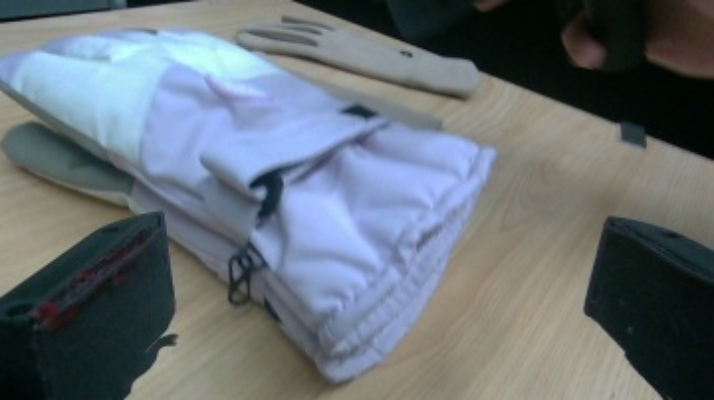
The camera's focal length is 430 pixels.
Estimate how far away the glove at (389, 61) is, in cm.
43.7
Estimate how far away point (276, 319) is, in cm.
16.9
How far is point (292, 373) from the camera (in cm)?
16.9
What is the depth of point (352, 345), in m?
0.146
